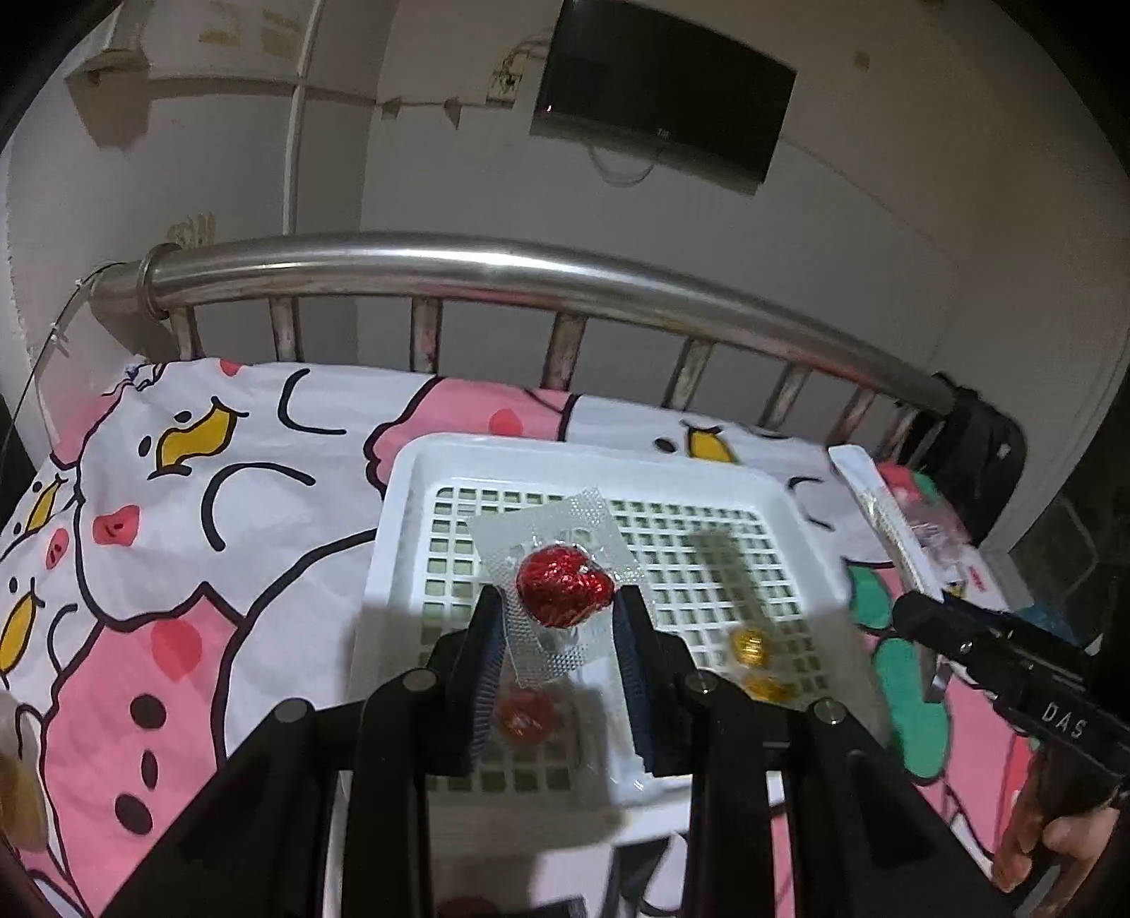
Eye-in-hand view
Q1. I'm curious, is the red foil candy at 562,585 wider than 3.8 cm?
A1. no

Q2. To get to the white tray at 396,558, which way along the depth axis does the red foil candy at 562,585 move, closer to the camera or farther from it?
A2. farther

